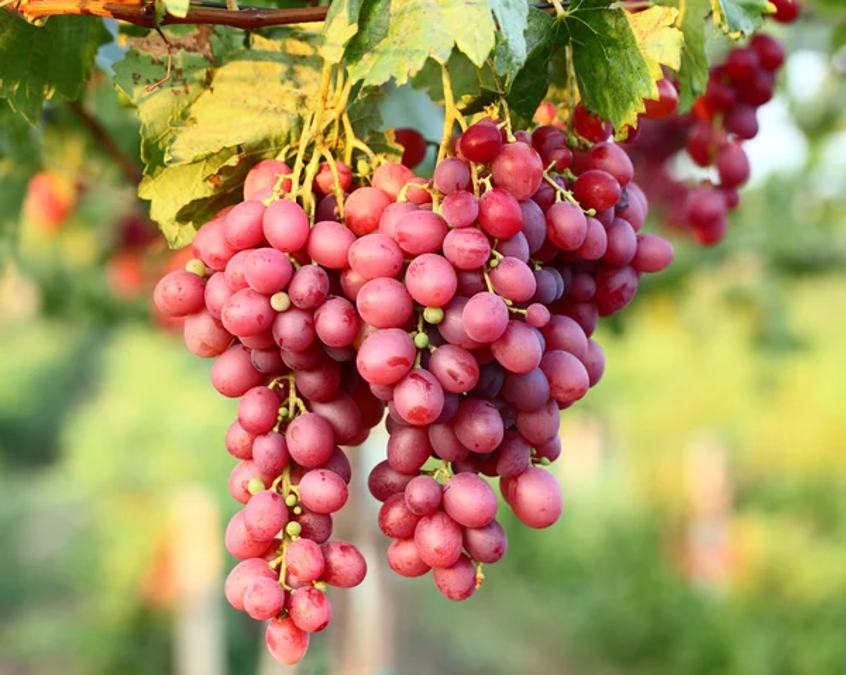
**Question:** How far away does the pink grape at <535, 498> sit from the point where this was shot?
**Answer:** about 56.2 cm

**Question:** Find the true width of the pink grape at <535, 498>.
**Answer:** about 2.0 cm

